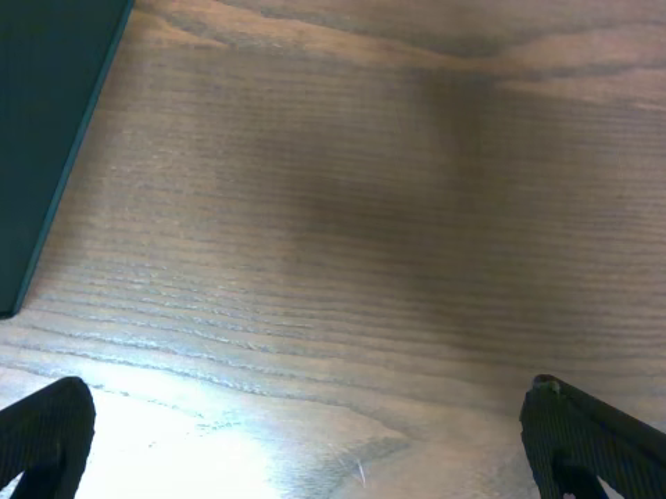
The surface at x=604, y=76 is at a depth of 251 millimeters.
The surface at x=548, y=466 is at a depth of 87 millimeters.
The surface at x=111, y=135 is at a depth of 211 millimeters.
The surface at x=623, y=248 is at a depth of 241 millimeters.
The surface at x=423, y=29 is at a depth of 239 millimeters.
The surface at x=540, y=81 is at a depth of 245 millimeters.
